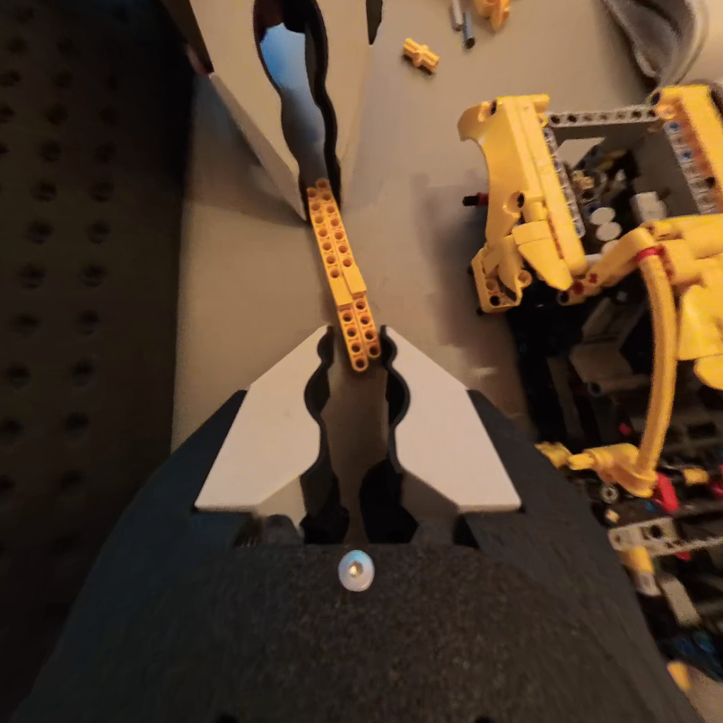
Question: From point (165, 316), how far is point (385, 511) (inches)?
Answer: 5.4 inches.

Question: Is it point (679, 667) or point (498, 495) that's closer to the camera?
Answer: Point (498, 495).

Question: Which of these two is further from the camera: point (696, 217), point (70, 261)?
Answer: Point (70, 261).

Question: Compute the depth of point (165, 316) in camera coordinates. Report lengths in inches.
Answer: 5.6 inches.

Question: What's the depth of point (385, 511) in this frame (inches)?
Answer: 5.4 inches.

